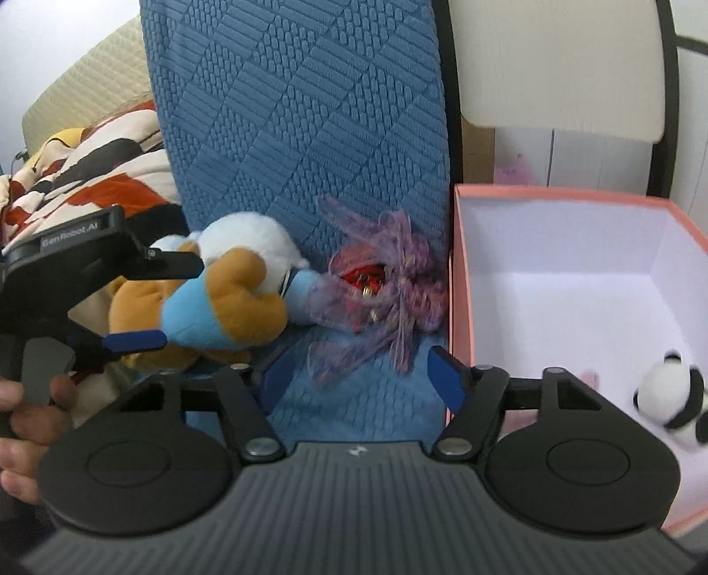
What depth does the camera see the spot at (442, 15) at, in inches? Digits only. 9.3
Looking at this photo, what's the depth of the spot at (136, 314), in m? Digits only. 0.263
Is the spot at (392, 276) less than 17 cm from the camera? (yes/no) no
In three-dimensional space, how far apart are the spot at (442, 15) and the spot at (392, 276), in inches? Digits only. 10.6
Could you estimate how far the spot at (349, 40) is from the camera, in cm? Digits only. 25.6
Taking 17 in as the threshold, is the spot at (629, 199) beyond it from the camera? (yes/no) no
